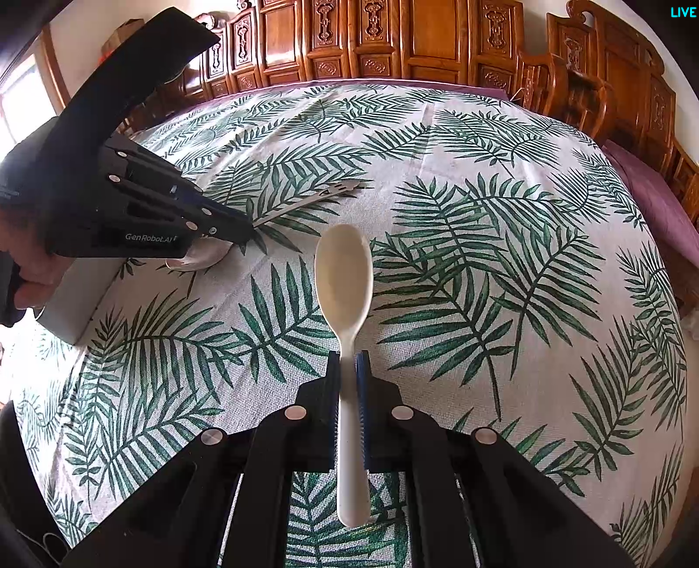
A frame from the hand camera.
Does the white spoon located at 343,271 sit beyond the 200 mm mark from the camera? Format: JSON {"estimate": false}
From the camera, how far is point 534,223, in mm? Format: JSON {"estimate_mm": 167}
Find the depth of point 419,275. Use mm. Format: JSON {"estimate_mm": 154}
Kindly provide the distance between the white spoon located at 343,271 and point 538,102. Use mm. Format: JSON {"estimate_mm": 701}
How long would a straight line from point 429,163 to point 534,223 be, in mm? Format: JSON {"estimate_mm": 109}
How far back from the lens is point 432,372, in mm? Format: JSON {"estimate_mm": 123}
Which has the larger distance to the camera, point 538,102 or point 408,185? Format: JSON {"estimate": "point 538,102"}
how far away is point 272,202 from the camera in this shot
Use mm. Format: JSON {"estimate_mm": 211}
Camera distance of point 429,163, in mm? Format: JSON {"estimate_mm": 219}
